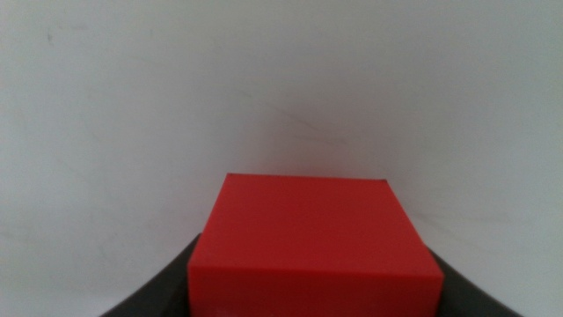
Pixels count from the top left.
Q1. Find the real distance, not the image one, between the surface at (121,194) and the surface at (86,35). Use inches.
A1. 2.2 inches

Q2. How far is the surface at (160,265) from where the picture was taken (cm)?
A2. 15.3 centimeters

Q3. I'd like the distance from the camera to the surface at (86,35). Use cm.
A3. 13.0 centimeters

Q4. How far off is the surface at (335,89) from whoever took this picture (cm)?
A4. 13.2 centimeters

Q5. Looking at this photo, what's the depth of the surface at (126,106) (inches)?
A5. 5.3 inches

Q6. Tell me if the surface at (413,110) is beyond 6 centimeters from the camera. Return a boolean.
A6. True

